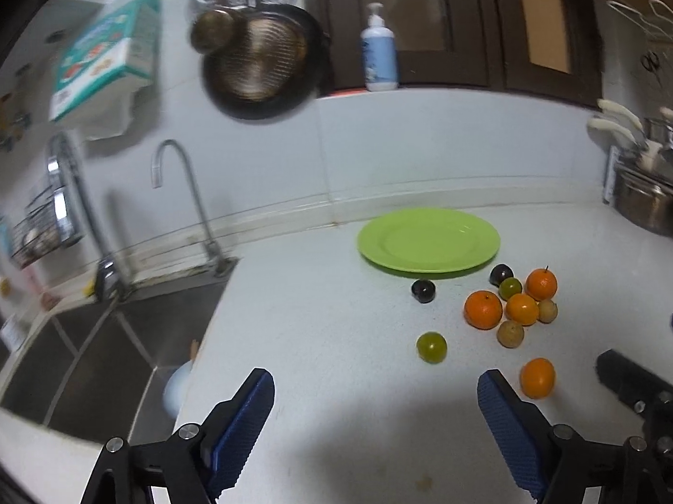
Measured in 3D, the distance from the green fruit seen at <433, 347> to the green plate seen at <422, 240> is 23.5 cm.
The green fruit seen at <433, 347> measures 2.7 cm across.
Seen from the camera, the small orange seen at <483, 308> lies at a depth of 27.1 cm.
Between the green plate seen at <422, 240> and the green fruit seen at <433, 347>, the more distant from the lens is the green plate.
